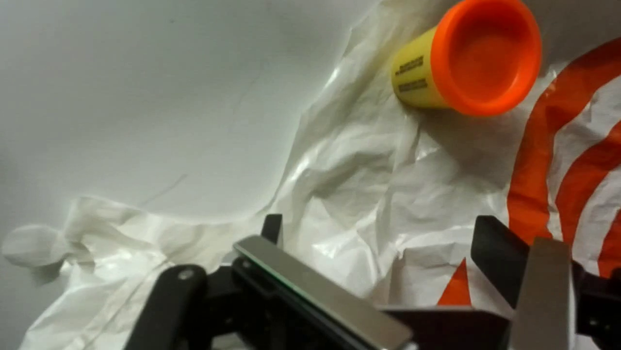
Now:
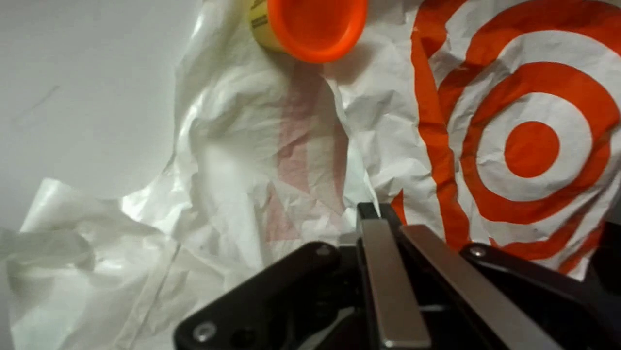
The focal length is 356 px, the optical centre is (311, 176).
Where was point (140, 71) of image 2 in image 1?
[264, 168]
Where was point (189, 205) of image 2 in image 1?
hidden
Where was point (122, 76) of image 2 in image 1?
[246, 171]
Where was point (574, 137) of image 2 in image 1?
out of view
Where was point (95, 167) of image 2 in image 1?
[201, 259]
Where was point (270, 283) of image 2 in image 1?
on the gripper
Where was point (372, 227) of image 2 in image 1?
on the gripper
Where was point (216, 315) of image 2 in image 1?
on the gripper
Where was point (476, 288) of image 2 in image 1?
on the gripper
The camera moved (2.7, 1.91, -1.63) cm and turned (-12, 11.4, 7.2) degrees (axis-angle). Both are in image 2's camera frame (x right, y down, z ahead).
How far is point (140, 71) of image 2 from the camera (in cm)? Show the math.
Match in image 1: (264, 168)
Lens distortion: small
With the camera's turn undone = (264, 168) rotated by (12, -11.4, -7.2) degrees = (181, 101)
Disparity in x = 181 - 140 = 41 px
Pixels from centre = 181 - 311 = -130 px
Depth = (focal length · move right - pixels from centre · move ahead) / disparity = (356 · 2.7 - (-130) · (-1.63)) / 41 = (961.2 - 211.9) / 41 = 749.3 / 41 = 18.3 cm
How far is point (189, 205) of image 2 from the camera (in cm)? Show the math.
Match in image 1: hidden, so can't triangulate
Depth ≈ 19.8 cm
